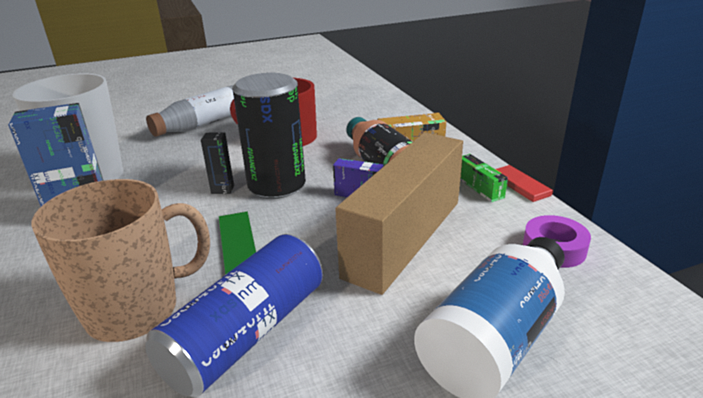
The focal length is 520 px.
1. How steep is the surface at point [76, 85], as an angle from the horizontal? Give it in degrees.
87 deg
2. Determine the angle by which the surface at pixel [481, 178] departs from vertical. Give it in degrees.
1 deg
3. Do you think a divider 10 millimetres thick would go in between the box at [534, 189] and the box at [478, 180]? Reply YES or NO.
YES
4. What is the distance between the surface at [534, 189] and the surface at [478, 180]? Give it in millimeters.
59 millimetres
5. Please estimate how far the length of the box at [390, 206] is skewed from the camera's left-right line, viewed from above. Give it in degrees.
58 deg
